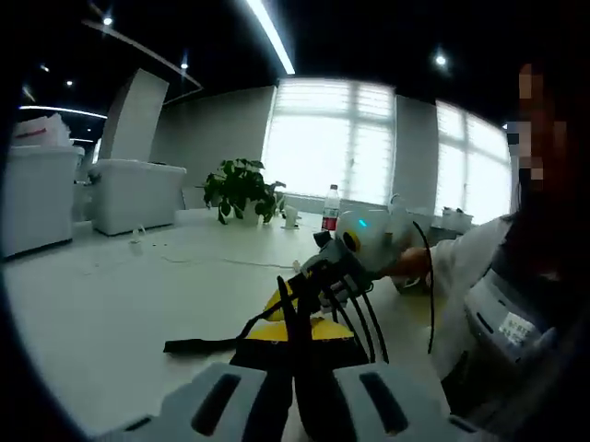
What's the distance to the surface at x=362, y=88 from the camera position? 221.8 centimetres
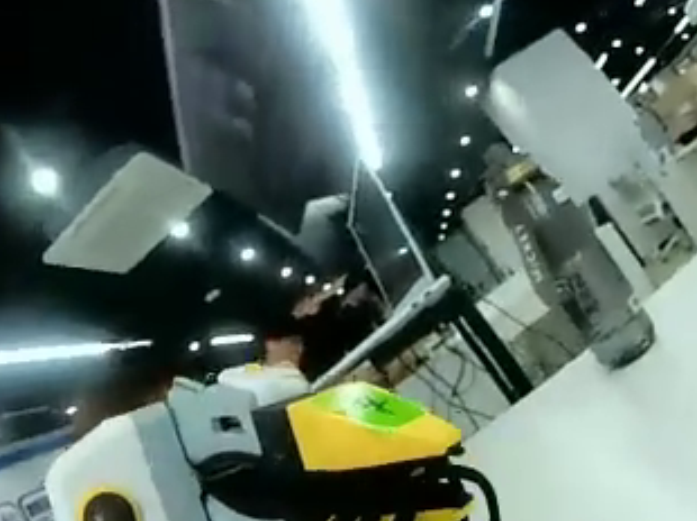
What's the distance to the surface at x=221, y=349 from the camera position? 549.5 centimetres
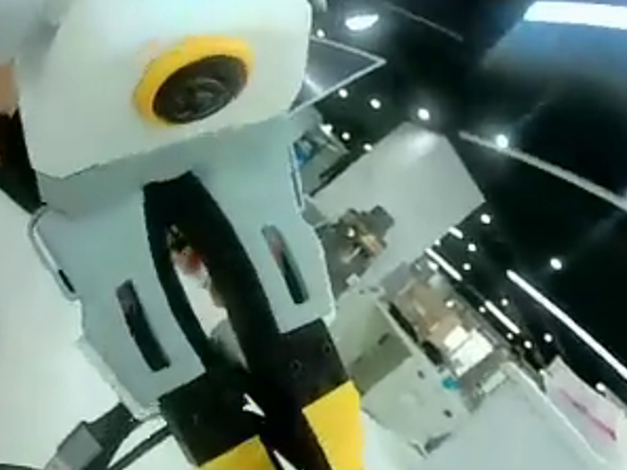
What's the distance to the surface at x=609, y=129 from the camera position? 275.4 centimetres
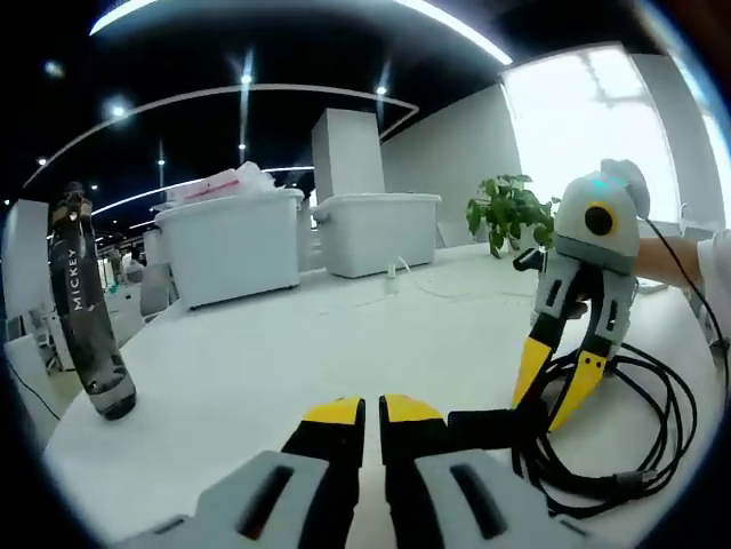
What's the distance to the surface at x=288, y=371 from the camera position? 23.7 centimetres
